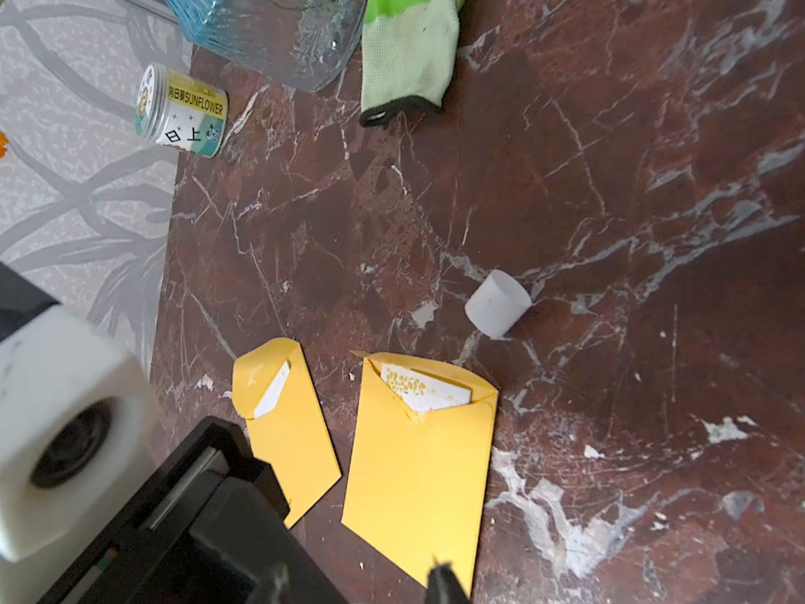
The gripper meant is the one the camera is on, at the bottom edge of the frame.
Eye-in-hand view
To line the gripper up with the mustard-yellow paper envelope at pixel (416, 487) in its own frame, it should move 4cm to the right and 13cm down.
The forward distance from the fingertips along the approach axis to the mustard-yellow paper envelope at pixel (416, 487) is 15cm.
